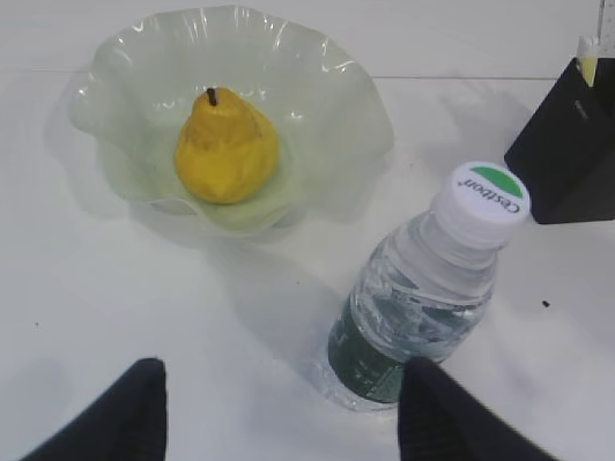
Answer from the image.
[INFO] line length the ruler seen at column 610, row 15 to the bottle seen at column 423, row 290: 28.3 cm
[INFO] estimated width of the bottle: 5.5 cm
